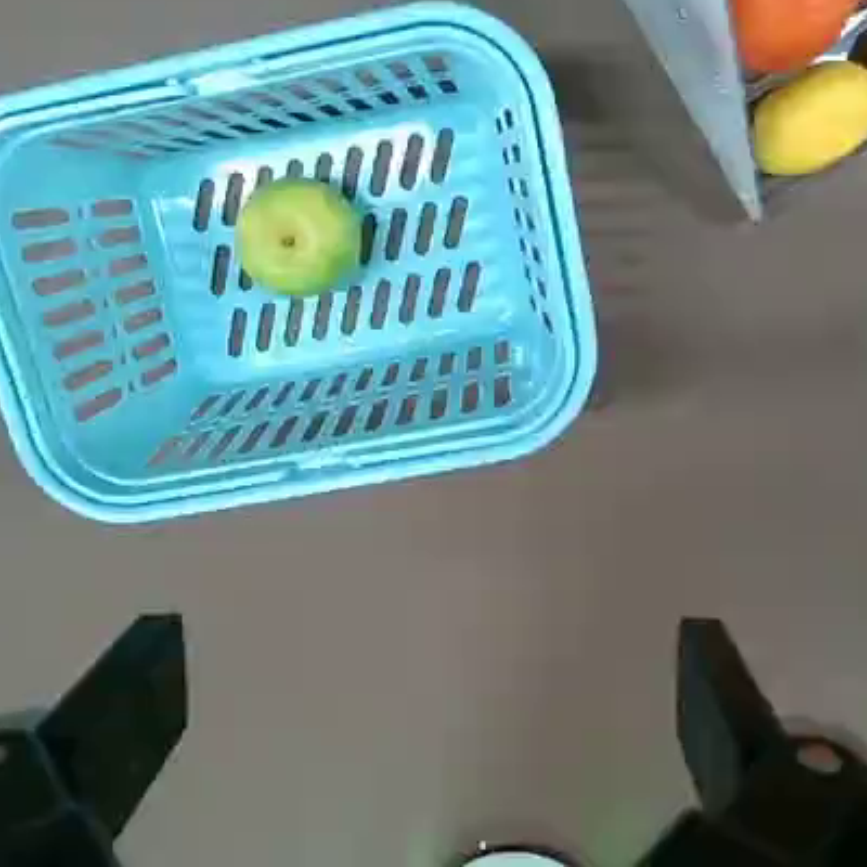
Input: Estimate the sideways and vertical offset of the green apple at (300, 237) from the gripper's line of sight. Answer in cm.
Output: The alignment correction needed for the green apple at (300, 237) in the gripper's frame is 11.5 centimetres to the left and 7.9 centimetres up.
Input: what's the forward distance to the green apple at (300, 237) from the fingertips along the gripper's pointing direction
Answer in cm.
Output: In the gripper's forward direction, the gap from the tips to the green apple at (300, 237) measures 39.8 centimetres.
